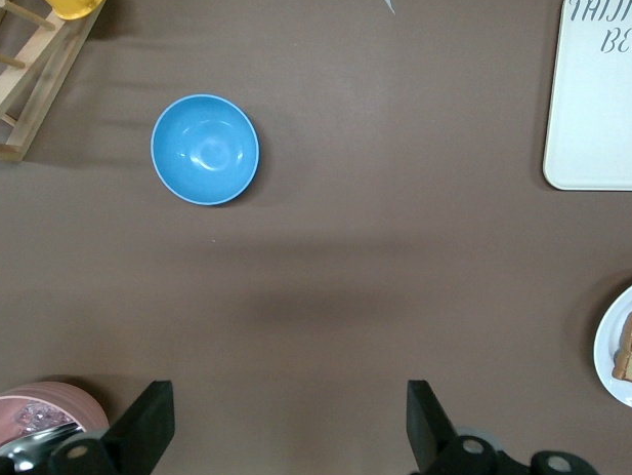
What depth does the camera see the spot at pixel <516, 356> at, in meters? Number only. 0.597
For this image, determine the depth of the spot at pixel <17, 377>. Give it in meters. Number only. 0.607
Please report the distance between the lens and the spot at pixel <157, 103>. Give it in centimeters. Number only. 53.0
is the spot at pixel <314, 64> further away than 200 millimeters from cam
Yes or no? Yes
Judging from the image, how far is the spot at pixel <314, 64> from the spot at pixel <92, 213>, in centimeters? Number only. 37.2
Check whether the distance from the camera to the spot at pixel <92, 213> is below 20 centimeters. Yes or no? No
